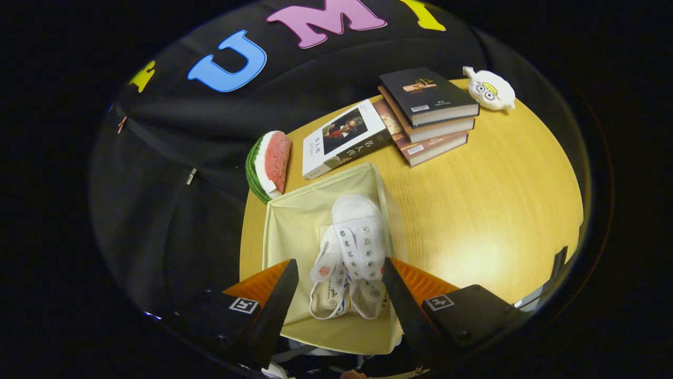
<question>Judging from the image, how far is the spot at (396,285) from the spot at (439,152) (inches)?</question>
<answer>About 13.4 inches</answer>
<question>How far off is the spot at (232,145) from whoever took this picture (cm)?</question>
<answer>About 72.9 centimetres</answer>
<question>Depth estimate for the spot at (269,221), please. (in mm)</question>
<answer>About 267 millimetres</answer>
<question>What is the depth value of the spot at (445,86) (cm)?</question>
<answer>About 26.6 centimetres</answer>
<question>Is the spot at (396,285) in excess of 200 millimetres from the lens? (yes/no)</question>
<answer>No</answer>
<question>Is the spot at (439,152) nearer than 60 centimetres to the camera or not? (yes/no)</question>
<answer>Yes</answer>
